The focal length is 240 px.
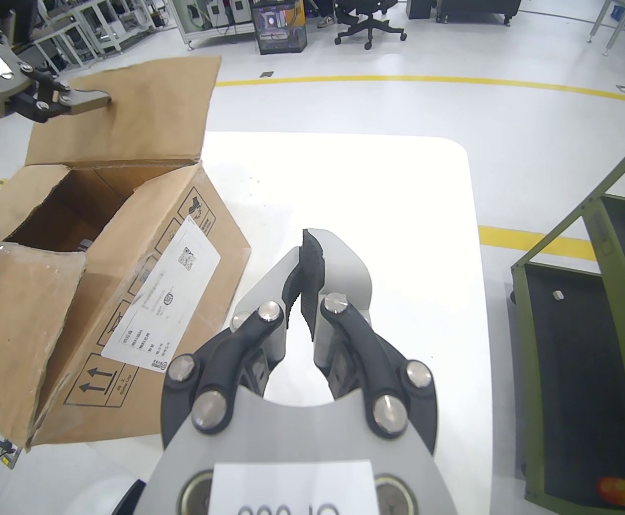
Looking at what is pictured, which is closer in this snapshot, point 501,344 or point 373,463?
point 373,463

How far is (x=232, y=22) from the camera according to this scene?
239.9 centimetres

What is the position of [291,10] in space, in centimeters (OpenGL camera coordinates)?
(-19.9, 229.8, -199.0)

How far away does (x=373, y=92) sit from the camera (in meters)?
1.698

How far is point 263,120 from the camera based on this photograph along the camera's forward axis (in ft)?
5.432

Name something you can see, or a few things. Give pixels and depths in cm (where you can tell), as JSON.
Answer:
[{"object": "green cart", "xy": [579, 342]}, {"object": "box", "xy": [120, 274], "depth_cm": 17.0}]

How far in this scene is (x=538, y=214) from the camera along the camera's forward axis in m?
1.043

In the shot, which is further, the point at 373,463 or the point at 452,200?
the point at 452,200

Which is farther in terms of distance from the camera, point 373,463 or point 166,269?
point 166,269

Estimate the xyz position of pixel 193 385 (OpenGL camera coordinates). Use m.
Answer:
(-0.033, -0.035, -0.066)

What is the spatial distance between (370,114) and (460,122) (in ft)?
1.868

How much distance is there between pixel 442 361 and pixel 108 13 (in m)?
5.418

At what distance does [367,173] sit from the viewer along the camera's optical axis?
1.357ft

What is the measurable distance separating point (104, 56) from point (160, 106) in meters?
4.968

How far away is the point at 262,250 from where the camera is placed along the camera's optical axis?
0.357m

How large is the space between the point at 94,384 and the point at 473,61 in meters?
2.825

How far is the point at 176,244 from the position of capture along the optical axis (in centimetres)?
21.3

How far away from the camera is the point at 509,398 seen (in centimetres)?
72.0
